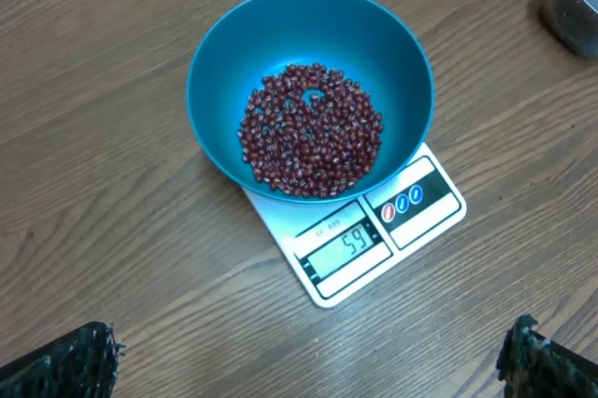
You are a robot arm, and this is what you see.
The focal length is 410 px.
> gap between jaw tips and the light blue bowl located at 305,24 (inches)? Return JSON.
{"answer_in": 11.4}
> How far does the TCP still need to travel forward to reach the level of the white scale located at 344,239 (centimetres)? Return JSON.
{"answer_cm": 21.3}
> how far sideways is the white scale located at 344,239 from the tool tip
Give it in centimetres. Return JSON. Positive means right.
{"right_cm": 2.5}
